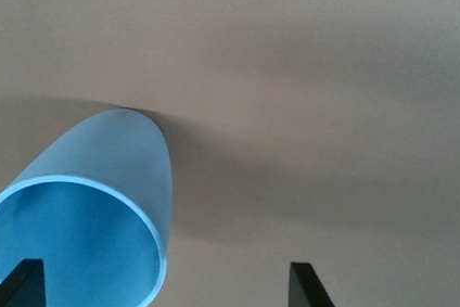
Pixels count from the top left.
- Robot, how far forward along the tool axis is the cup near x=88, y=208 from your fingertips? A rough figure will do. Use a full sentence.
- The along-axis distance from the fingertips to the cup near x=88, y=208 works out to 0.08 meters.
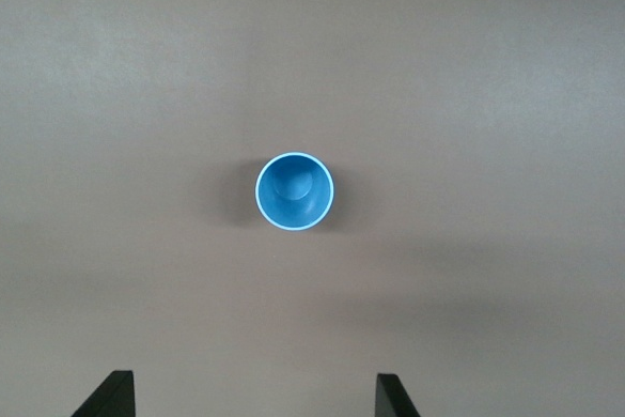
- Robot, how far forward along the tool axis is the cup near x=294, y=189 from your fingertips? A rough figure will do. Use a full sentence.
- The along-axis distance from the fingertips to the cup near x=294, y=189 works out to 0.36 meters.
